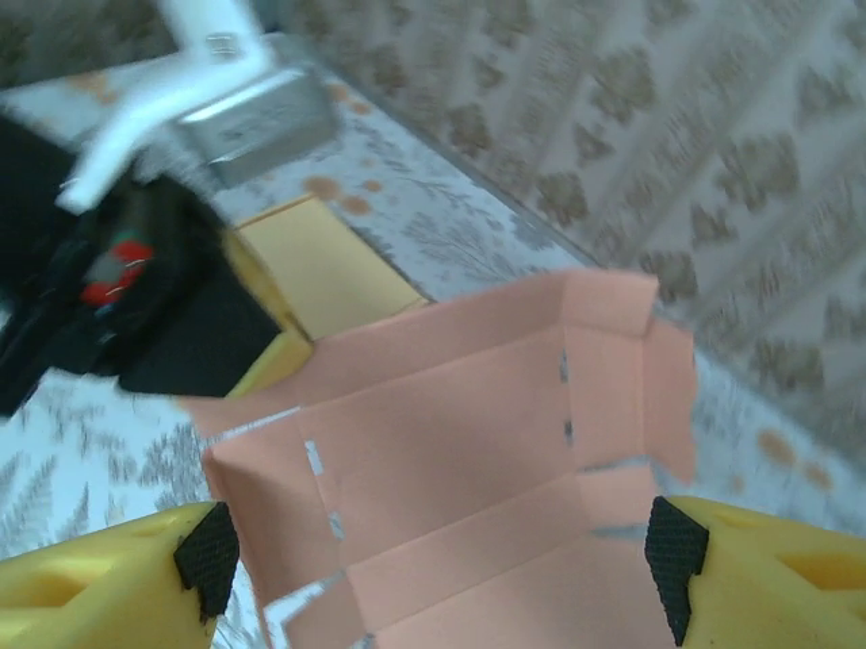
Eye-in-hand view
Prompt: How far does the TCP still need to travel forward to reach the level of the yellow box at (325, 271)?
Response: Roughly 0.334 m.

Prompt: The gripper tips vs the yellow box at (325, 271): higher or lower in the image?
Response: Lower.

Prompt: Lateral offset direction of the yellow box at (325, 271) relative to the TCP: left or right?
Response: Left.

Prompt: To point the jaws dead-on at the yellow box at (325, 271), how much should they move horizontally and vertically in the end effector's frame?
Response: Left by 0.088 m, down by 0.069 m.

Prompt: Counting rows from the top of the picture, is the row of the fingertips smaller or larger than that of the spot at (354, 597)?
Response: Smaller.

